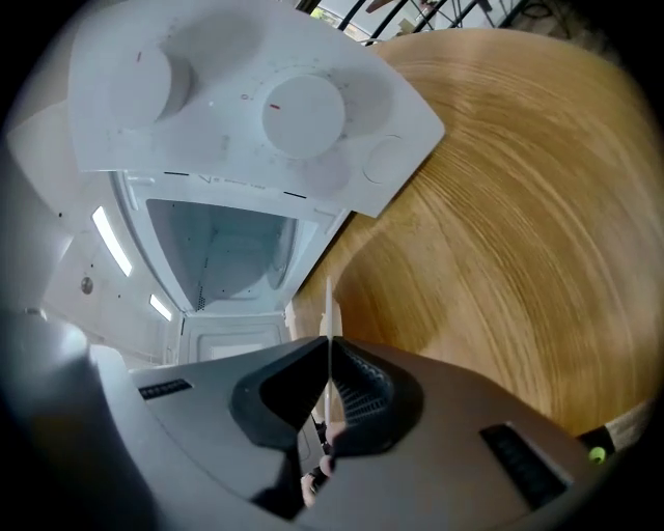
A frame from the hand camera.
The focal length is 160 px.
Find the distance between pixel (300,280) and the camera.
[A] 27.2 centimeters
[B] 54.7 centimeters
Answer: [A] 27.2 centimeters
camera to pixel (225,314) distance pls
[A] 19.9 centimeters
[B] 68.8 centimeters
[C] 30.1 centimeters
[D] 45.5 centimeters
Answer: [C] 30.1 centimeters
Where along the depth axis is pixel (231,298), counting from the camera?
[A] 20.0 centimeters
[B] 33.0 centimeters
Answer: [B] 33.0 centimeters
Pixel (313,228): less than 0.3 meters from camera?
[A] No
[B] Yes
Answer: [B] Yes
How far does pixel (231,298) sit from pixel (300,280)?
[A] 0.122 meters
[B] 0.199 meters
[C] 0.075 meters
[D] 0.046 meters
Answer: [B] 0.199 meters
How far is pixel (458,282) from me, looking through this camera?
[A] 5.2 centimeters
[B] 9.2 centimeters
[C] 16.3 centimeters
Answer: [B] 9.2 centimeters
